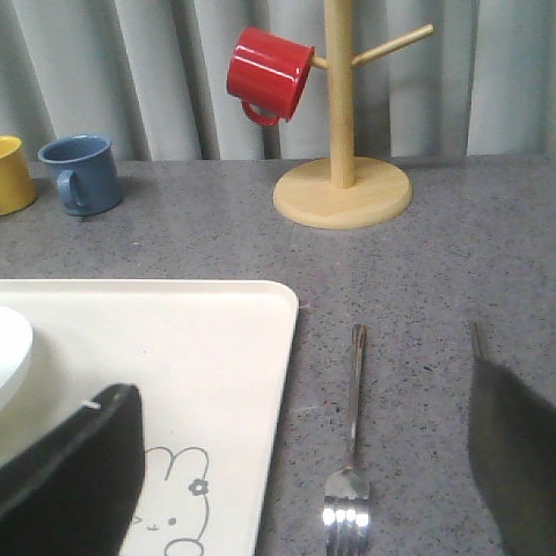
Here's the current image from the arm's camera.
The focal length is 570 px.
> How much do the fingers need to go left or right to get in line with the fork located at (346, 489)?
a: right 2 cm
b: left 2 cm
a
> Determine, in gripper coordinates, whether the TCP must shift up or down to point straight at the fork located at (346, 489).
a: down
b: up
a
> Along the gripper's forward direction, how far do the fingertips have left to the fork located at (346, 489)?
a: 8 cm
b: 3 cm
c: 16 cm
c
